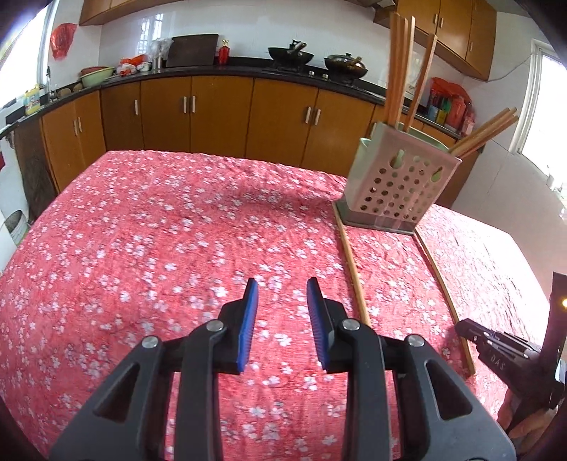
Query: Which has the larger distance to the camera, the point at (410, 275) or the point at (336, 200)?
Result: the point at (336, 200)
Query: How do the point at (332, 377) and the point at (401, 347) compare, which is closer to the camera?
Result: the point at (401, 347)
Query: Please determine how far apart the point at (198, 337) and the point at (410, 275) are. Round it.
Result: 25cm
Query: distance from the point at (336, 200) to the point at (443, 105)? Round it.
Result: 204cm
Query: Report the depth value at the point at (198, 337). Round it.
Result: 7cm
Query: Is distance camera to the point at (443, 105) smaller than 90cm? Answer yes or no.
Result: no
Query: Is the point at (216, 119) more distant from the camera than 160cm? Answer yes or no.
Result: no
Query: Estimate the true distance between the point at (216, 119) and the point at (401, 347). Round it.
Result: 140cm
